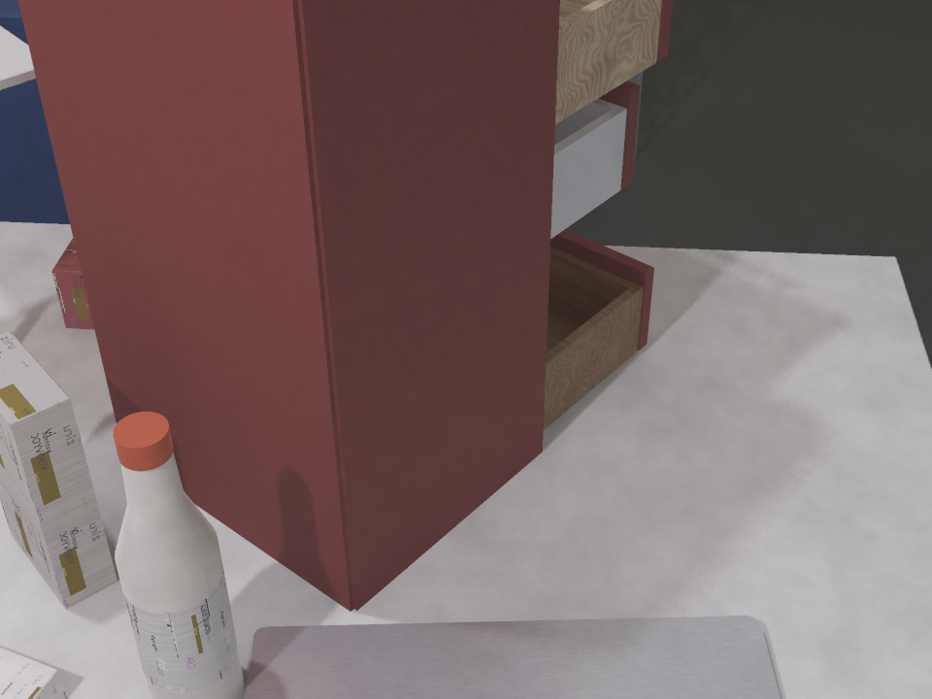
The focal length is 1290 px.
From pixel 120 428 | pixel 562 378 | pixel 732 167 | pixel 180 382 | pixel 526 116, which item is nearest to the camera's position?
pixel 120 428

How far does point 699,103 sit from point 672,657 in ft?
7.058

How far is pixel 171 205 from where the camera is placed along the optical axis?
791 millimetres

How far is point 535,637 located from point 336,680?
0.443 ft

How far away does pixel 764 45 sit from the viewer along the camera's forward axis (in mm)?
3063

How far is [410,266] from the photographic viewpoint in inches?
30.81

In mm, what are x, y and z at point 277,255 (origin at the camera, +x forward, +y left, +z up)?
(740, 108, 54)

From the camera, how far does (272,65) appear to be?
65.8 centimetres

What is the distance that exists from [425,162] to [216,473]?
0.310 metres

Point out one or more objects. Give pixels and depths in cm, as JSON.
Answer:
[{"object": "bottle", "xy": [172, 573], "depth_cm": 73.5}]

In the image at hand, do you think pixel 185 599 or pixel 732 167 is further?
pixel 732 167

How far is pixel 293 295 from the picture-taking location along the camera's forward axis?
74.9 cm

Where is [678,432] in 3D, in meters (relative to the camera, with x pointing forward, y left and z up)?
(1.043, -0.172, -0.067)

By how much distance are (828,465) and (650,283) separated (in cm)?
20.7

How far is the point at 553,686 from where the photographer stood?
2.730 feet

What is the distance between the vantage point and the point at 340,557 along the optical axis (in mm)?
869

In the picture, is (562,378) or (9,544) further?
(562,378)

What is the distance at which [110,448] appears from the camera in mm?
1033
